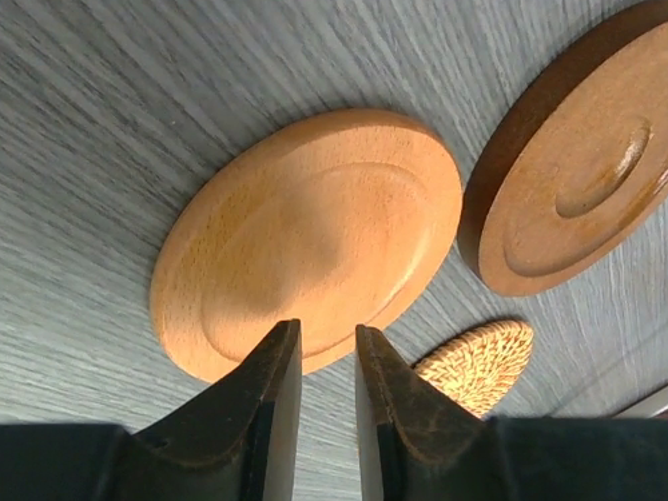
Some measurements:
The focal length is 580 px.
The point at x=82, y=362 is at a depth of 0.14 meters.
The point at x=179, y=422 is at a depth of 0.08 meters.
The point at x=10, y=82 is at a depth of 0.09 meters.
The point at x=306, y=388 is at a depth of 0.21 meters.
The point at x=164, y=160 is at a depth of 0.11 meters.
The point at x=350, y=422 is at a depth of 0.24 meters.
